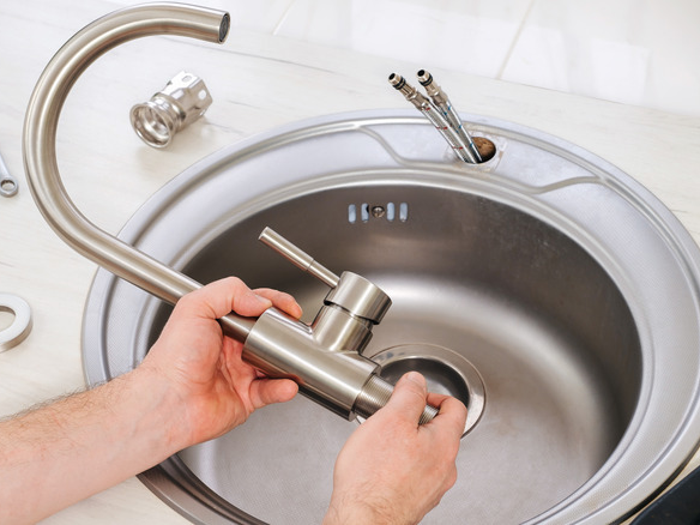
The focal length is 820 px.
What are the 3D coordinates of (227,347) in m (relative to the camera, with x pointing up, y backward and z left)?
(-0.09, -0.90, 0.14)

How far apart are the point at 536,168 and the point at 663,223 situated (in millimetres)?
174

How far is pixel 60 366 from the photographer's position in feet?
2.86

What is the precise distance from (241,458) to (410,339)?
0.29 m

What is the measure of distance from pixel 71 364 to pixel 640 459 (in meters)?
0.58

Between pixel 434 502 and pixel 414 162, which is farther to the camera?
pixel 414 162

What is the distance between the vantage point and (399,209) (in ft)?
3.62

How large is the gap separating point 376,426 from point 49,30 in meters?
0.88

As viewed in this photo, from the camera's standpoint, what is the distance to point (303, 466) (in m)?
1.00

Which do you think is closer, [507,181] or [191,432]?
[191,432]

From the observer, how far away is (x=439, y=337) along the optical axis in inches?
45.0

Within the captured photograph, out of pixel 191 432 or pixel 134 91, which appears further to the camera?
pixel 134 91

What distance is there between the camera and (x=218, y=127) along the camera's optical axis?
112 cm

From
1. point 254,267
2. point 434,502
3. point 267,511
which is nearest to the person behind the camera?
point 434,502

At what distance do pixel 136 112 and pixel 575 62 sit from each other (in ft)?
2.09

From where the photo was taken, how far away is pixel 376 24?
130 cm

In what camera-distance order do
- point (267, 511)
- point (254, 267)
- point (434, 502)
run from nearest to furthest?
point (434, 502), point (267, 511), point (254, 267)

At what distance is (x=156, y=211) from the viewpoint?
1024mm

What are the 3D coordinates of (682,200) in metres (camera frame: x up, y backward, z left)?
(0.07, -0.97, -0.39)

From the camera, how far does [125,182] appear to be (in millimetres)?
1057

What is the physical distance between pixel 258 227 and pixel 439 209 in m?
0.24

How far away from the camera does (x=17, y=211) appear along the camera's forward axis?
1.03 metres

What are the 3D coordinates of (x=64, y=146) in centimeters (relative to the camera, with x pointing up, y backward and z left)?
(16, -110, 38)
